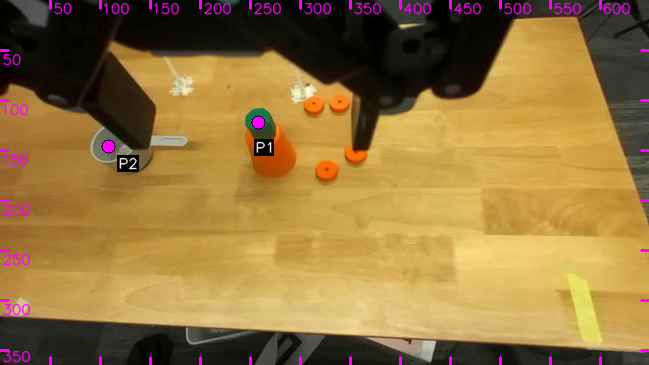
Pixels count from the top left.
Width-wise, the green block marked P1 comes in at 5 centimeters.
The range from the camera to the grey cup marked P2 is 67 centimeters.
